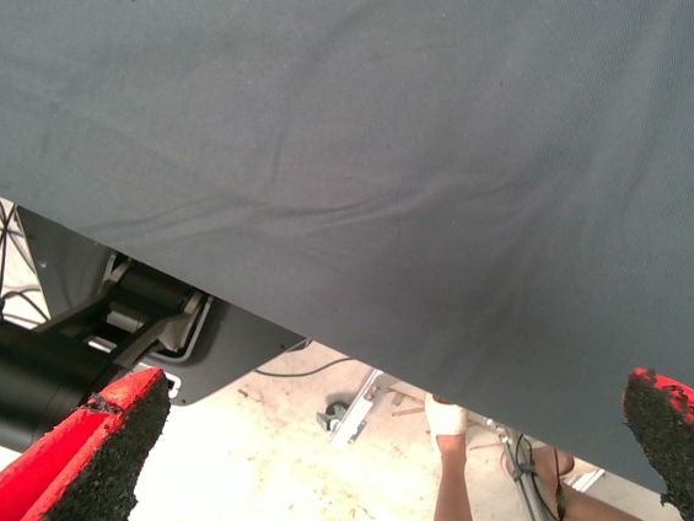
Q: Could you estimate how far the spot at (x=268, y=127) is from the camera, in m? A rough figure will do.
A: The estimated depth of the spot at (x=268, y=127) from the camera is 0.24 m.
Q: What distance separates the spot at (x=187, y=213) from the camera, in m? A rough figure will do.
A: From where the picture was taken, the spot at (x=187, y=213) is about 0.26 m away.
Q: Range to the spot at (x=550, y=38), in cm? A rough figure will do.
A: The depth of the spot at (x=550, y=38) is 21 cm.
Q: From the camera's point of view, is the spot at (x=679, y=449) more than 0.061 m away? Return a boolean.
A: true
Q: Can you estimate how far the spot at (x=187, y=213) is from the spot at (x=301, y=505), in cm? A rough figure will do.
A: The spot at (x=301, y=505) and the spot at (x=187, y=213) are 137 cm apart.
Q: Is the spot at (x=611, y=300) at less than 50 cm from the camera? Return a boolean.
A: true
